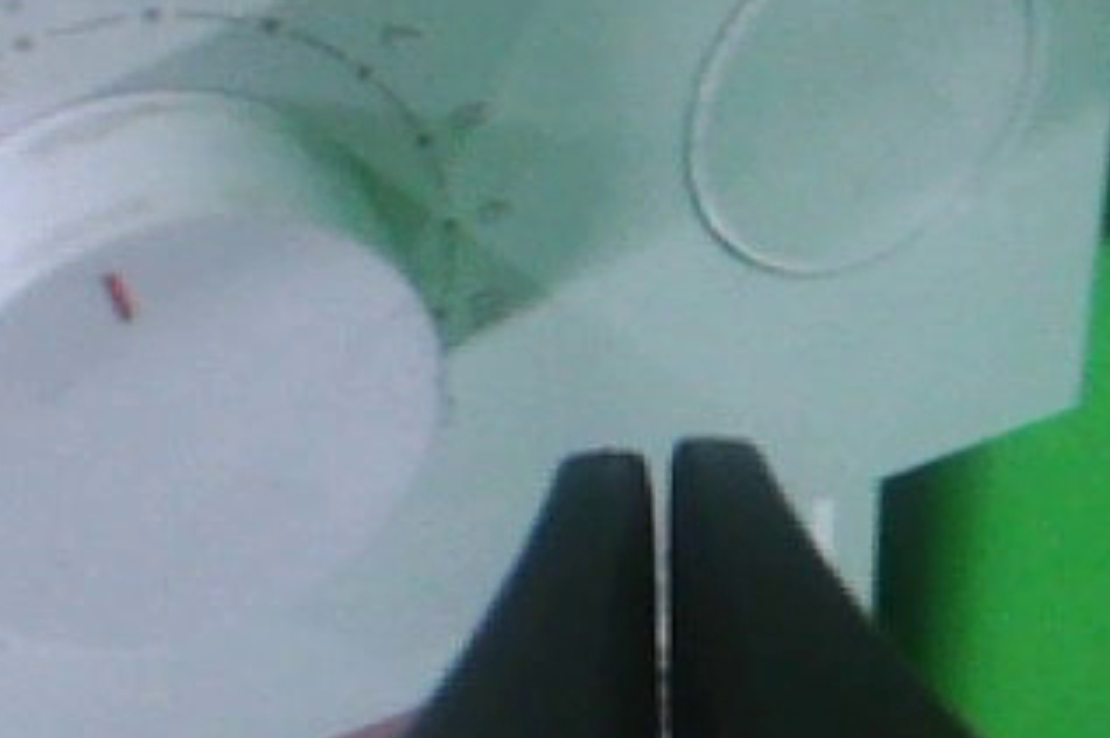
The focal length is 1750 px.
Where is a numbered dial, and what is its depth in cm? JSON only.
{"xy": [152, 369], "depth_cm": 11.4}
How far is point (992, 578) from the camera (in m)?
0.236
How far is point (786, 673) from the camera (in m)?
0.089
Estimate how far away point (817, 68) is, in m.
0.143
